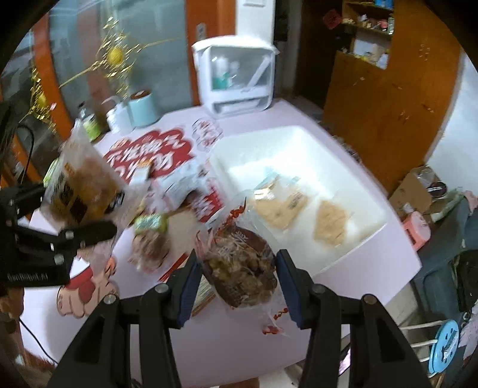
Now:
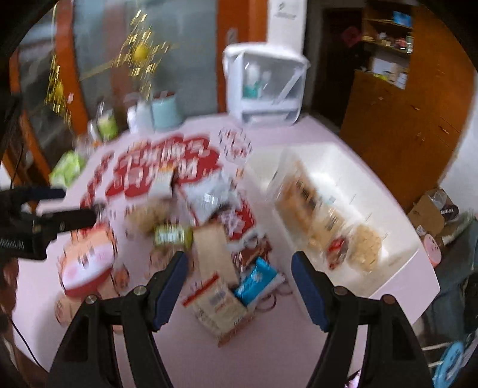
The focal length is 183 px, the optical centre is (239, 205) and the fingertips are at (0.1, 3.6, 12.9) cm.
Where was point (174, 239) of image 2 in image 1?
[151, 226]
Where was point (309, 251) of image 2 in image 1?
[272, 228]
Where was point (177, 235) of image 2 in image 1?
[154, 222]
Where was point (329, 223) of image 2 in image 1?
[293, 202]
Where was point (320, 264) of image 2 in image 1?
[284, 241]
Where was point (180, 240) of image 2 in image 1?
[156, 226]
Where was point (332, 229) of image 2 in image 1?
[296, 206]
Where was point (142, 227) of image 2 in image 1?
[125, 218]
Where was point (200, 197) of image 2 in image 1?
[172, 187]
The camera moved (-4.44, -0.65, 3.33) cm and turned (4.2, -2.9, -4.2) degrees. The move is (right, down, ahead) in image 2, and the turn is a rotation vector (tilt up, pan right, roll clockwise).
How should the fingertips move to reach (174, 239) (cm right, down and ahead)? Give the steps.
In image 1: (151, 226)
Lens distortion: too large to triangulate
Estimated depth ≈ 28.6 cm
Right of the camera ≈ -10.8 cm
Down from the camera ≈ 5.7 cm
Offset = (right, down, depth) - fingertips = (-10.8, 5.7, 28.6) - (0.1, 3.6, 12.9) = (-10.9, 2.1, 15.7) cm
Is that point where the fingertips would close? no
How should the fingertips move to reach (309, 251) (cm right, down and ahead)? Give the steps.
In image 1: (272, 228)
Lens distortion: too large to triangulate
Estimated depth ≈ 28.0 cm
Right of the camera ≈ 11.5 cm
Down from the camera ≈ 7.5 cm
Offset = (right, down, depth) - fingertips = (11.5, 7.5, 28.0) - (0.1, 3.6, 12.9) = (11.4, 3.9, 15.1) cm
Is that point where the fingertips would close? no
